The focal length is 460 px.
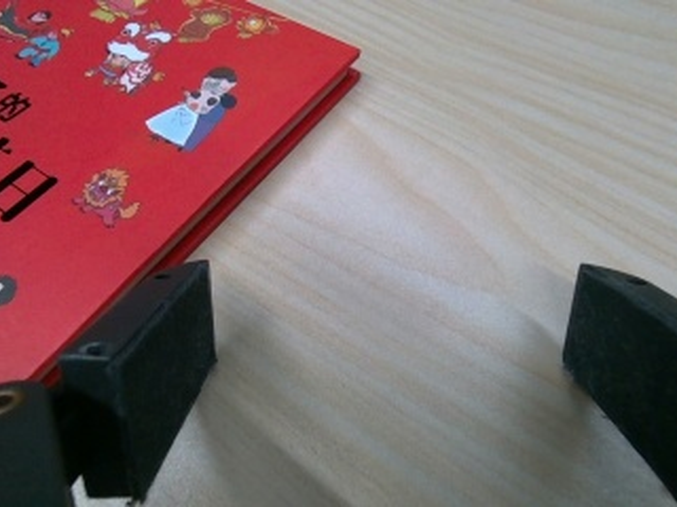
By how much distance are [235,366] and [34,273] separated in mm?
48

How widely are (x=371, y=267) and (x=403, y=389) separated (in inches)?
1.18

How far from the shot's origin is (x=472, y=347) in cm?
10.2

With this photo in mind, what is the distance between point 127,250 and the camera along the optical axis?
0.103m

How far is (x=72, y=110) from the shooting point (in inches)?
4.87

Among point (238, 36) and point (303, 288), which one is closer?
point (303, 288)

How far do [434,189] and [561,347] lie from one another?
5.0cm

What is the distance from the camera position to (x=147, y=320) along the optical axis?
66 mm

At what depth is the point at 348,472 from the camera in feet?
0.294

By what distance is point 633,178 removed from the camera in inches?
4.92

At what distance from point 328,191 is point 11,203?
7.6cm

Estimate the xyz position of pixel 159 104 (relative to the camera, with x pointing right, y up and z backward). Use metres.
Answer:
(-0.048, 0.040, -0.124)

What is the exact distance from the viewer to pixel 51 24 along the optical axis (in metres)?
0.142

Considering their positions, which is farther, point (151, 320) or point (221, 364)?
point (221, 364)

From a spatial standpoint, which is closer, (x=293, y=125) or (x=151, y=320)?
(x=151, y=320)

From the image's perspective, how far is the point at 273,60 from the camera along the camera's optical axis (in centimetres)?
13.3

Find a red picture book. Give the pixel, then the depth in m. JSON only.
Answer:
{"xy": [56, 159], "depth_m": 0.115}

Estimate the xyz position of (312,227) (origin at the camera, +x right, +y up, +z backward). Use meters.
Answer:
(-0.007, 0.007, -0.118)
